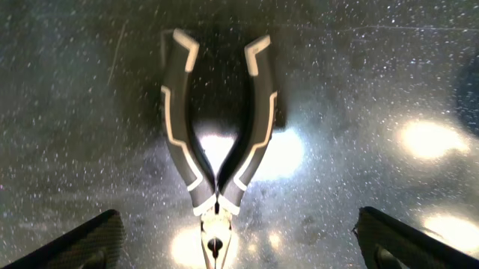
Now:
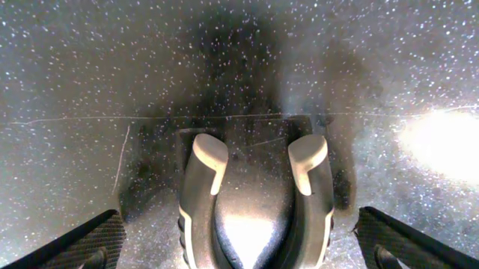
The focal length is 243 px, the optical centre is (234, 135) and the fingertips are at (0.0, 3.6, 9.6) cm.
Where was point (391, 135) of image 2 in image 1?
[321, 46]
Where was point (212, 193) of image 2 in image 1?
[186, 70]
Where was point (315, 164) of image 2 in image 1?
[260, 48]
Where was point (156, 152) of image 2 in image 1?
[144, 49]
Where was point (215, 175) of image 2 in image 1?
[189, 54]
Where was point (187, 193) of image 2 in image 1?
[167, 73]
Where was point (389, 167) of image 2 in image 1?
[320, 72]
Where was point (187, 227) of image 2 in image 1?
[167, 101]
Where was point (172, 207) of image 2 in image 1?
[155, 99]
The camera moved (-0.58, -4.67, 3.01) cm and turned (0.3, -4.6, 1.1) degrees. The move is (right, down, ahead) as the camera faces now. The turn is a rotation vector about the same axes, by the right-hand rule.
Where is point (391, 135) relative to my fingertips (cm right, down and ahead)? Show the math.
Match in image 1: (321, 46)
Lens distortion: small
Without the rotation = (321, 46) rotated by (-0.3, 4.6, -1.1) degrees = (342, 43)
Parallax in y = 43 - 135 = -92 px
Pixels from centre = 43 - 135 = -92 px
Depth = (focal length · move down - pixels from centre · move ahead) / parallax = (243 · (-4.67) - (-92) · 3.01) / (-92) = (-1134.81 - (-276.92)) / (-92) = -857.89 / (-92) = 9.3 cm
Right of the camera = (x - centre x) · depth / focal length = (391 - 234) · 9.3 / 243 = 6.0 cm
Down from the camera = (y - centre y) · depth / focal length = (135 - 135) · 9.3 / 243 = 0.0 cm
Offset = (right, down, depth) - fingertips = (6.0, 0.0, 9.3) - (0.0, 3.6, 9.6) = (6.0, -3.6, -0.3) cm
Between the fingers? no
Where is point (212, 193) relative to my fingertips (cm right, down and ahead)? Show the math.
Match in image 1: (186, 70)
Lens distortion: small
Without the rotation = (186, 70) rotated by (-0.3, 4.6, -1.1) degrees = (205, 73)
Parallax in y = 73 - 193 = -120 px
Pixels from centre = 73 - 135 = -62 px
Depth = (focal length · move down - pixels from centre · move ahead) / parallax = (243 · (-4.67) - (-62) · 3.01) / (-120) = (-1134.81 - (-186.62)) / (-120) = -948.19 / (-120) = 7.9 cm
Right of the camera = (x - centre x) · depth / focal length = (212 - 234) · 7.9 / 243 = -0.7 cm
Down from the camera = (y - centre y) · depth / focal length = (193 - 135) · 7.9 / 243 = 1.9 cm
Offset = (right, down, depth) - fingertips = (-0.7, 1.9, 7.9) - (0.0, 3.6, 9.6) = (-0.7, -1.7, -1.7) cm
Between the fingers? no
